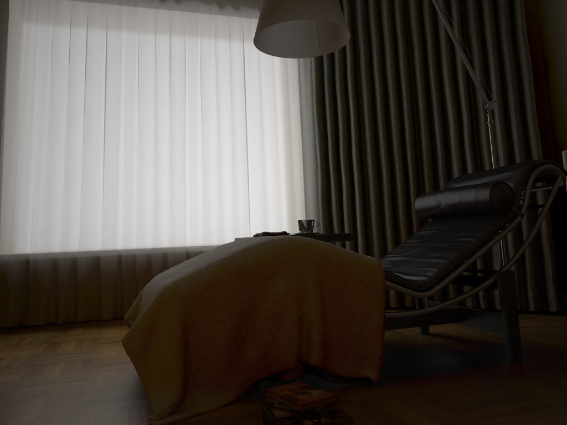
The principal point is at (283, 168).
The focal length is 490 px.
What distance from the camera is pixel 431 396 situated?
1.51 meters

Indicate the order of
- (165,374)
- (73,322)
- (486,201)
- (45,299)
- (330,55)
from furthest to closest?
(330,55)
(73,322)
(45,299)
(486,201)
(165,374)

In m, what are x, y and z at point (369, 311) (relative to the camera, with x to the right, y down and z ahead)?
(0.30, 0.50, 1.70)

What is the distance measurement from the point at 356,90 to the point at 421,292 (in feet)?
6.71

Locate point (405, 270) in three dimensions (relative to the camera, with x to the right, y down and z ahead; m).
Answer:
(0.52, 0.44, 2.08)

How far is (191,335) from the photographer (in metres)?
1.53

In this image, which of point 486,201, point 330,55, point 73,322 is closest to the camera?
point 486,201

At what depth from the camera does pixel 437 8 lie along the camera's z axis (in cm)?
266

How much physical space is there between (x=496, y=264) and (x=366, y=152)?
111 cm

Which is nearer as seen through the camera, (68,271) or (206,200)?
(68,271)

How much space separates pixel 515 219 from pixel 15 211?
9.30ft

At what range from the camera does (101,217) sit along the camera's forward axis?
326 cm

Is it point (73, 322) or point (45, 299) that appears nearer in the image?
point (45, 299)

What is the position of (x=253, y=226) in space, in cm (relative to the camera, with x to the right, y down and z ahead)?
(-22, 42, 356)

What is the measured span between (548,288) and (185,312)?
2288 millimetres

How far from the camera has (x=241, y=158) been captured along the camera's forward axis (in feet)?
11.8

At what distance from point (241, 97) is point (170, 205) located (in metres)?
0.96

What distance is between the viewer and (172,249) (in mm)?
3311

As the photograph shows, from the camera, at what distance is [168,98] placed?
3.50 metres

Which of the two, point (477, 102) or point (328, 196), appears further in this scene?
point (328, 196)

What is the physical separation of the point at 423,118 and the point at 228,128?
1394mm

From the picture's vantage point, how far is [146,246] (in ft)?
10.8

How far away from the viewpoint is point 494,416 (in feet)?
4.36
